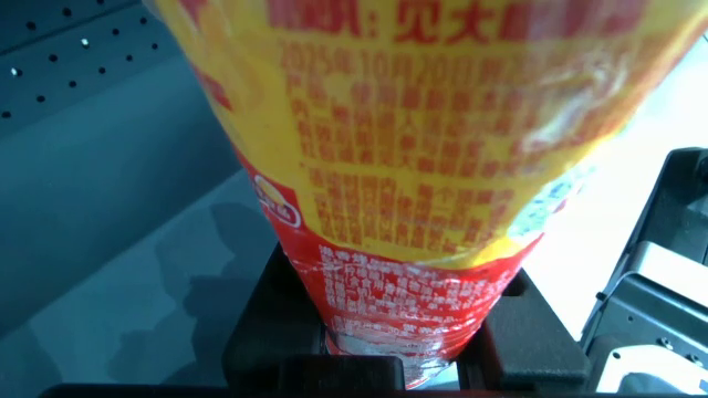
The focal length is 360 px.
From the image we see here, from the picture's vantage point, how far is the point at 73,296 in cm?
21.5

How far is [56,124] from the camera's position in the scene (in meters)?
0.281

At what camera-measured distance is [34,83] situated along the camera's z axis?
0.891ft

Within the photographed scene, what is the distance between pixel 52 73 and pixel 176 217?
0.156 meters

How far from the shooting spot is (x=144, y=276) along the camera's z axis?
22.7cm

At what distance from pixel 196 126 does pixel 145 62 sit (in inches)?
3.41

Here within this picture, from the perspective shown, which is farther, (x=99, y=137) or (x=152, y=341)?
(x=99, y=137)

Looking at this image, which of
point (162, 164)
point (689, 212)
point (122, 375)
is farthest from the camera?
point (689, 212)

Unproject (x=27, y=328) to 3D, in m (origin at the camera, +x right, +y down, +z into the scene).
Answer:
(-0.183, 0.070, 0.204)

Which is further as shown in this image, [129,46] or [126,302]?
[129,46]

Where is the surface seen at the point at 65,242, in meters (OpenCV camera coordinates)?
(-0.184, 0.024, 0.231)

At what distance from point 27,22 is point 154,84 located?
0.281 ft

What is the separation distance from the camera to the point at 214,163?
0.278 metres

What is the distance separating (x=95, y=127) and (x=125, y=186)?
2.62 inches

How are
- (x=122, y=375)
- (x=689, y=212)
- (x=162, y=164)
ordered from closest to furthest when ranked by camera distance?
(x=122, y=375) → (x=162, y=164) → (x=689, y=212)

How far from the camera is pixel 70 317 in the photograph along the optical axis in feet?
0.686

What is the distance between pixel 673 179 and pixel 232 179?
48.7cm

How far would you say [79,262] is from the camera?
0.742ft

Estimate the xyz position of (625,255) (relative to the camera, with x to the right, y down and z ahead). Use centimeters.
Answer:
(28.4, 5.3, 37.5)

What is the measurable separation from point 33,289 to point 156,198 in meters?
0.085

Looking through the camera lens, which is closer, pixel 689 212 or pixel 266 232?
pixel 266 232

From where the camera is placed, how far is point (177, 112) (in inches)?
11.87

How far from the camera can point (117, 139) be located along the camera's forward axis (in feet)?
0.918
